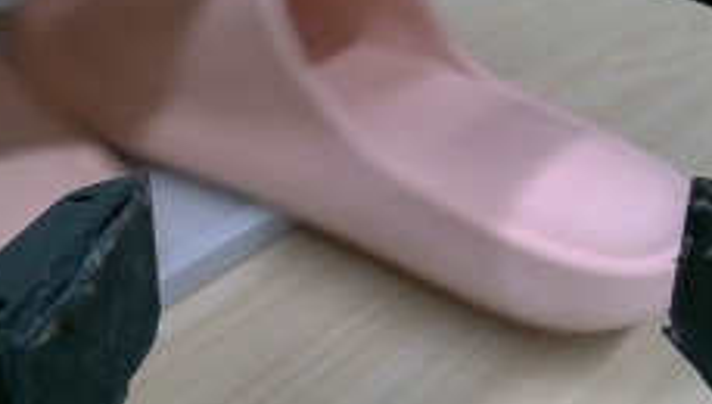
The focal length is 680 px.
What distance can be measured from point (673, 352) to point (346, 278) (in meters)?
0.106

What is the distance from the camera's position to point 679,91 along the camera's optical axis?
1.133ft

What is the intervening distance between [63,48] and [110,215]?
185mm

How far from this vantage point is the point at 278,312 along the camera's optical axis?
0.696 feet

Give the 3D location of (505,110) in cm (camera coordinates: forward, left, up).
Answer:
(24.4, -5.4, 3.3)

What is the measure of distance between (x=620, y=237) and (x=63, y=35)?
0.666 ft

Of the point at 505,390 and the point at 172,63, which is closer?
the point at 505,390

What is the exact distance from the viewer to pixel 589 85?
13.49 inches

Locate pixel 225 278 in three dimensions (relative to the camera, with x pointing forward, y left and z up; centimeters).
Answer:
(22.0, 4.2, -2.5)

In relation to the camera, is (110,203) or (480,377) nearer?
(110,203)

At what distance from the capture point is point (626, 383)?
20.3 cm

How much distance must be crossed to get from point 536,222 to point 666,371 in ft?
0.208

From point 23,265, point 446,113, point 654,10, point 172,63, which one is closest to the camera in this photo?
point 23,265

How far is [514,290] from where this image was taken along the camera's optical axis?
0.645 ft

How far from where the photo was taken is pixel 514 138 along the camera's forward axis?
0.758 feet

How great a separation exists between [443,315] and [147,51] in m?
0.130

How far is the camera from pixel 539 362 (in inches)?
8.13

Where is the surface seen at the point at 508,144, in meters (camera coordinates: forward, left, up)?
(0.229, -0.052, 0.020)

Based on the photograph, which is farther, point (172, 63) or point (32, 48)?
point (32, 48)

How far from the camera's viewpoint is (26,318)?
0.220 ft

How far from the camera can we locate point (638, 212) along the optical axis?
0.677ft

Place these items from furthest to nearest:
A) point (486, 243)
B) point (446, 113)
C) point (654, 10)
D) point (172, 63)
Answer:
point (654, 10) → point (446, 113) → point (172, 63) → point (486, 243)

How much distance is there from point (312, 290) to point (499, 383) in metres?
0.065
